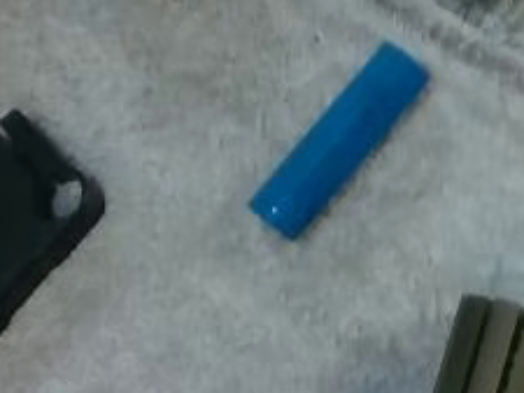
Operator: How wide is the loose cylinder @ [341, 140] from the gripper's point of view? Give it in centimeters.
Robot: 2 centimeters
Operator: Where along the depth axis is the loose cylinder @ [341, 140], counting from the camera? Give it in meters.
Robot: 0.42 meters
